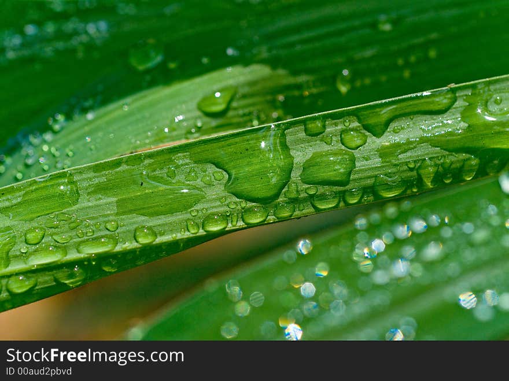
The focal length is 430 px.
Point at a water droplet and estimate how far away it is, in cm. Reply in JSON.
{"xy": [404, 108], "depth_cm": 5.1}
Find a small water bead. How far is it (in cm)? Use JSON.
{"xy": [97, 245], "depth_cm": 5.2}
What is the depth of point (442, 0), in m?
0.06
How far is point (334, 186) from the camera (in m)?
0.05
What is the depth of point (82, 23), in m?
0.06
